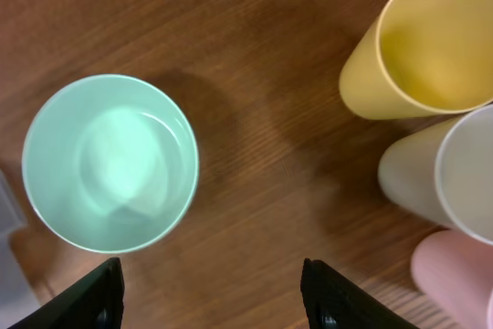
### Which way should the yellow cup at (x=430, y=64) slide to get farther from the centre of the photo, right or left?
Right

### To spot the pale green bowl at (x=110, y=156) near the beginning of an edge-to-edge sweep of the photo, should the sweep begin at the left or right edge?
Left

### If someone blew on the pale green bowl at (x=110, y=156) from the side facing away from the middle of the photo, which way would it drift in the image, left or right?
Right

